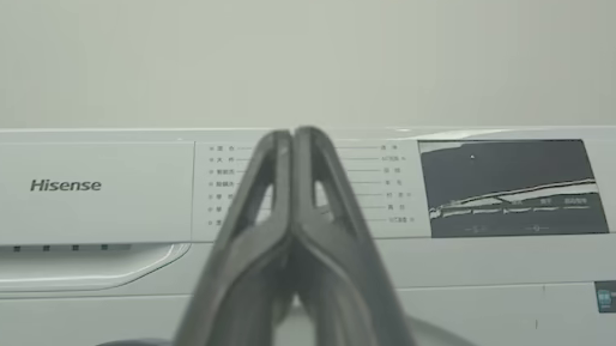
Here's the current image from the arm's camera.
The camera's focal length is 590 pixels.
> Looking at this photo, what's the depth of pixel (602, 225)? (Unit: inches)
20.4 inches
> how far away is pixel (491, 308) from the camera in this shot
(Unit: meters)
0.493 meters
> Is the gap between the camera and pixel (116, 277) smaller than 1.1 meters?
Yes
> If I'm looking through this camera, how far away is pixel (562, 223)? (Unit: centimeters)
51.5 centimeters
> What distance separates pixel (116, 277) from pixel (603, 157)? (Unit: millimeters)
434 millimeters
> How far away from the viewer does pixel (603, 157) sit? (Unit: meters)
0.536 meters
